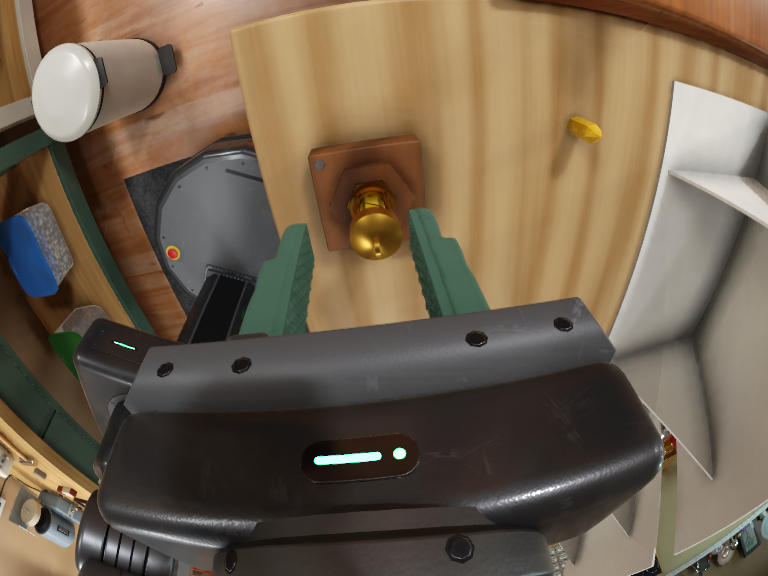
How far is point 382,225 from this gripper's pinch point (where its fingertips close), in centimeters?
2.2

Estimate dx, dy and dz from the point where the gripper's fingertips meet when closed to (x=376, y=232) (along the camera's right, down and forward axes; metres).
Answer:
(0.007, -0.004, 0.018)

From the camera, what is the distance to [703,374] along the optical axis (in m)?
0.332

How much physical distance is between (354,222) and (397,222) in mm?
22

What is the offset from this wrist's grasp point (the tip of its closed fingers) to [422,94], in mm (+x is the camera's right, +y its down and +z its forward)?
(36, -102, 47)

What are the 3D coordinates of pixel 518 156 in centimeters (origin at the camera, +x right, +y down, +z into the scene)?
(9.9, -9.6, 23.8)

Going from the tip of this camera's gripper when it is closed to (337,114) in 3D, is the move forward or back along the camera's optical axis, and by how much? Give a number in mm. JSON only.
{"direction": "forward", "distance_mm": 52}

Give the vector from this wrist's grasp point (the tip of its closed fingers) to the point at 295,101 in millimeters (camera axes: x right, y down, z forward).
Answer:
(-46, -96, 43)

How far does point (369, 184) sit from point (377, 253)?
2.40 inches

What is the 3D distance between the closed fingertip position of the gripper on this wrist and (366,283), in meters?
0.136

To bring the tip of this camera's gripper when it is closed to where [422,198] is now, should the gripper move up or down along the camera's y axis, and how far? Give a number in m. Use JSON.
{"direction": "up", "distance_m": 0.035}

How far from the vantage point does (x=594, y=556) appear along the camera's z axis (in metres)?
0.432

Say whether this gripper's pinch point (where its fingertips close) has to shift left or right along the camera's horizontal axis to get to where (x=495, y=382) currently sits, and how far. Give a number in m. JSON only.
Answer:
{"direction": "right", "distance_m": 0.033}

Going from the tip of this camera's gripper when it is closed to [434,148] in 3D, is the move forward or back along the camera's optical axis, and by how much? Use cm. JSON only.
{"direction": "forward", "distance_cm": 7.1}

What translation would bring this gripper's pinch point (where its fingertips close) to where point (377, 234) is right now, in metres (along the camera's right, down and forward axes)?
(0.008, -0.003, 0.019)

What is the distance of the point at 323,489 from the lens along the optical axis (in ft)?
0.160

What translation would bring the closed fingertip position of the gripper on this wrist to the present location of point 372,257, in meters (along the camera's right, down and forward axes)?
(0.005, 0.008, 0.031)

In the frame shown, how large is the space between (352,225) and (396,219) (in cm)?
2.3

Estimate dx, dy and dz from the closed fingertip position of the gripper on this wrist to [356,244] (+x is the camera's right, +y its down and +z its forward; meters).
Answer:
(-0.003, 0.001, 0.025)

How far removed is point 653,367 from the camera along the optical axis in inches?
14.48
